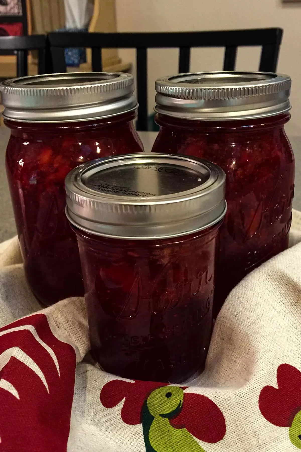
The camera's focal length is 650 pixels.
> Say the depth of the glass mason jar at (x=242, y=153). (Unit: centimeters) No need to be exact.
35
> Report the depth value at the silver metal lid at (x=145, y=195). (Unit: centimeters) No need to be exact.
30
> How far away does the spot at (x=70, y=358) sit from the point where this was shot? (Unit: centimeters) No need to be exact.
32
